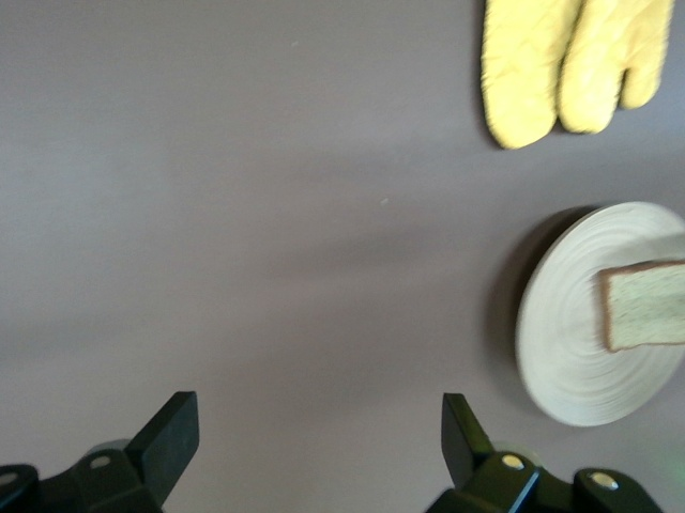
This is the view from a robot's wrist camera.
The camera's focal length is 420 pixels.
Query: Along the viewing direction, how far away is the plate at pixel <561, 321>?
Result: Around 541 millimeters.
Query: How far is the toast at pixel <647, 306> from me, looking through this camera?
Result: Around 544 millimeters.
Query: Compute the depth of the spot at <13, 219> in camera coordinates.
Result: Around 356 millimeters.
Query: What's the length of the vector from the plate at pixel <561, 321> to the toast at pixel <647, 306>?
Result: Around 117 millimeters.
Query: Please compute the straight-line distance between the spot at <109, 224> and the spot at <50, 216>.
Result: Around 47 millimeters.
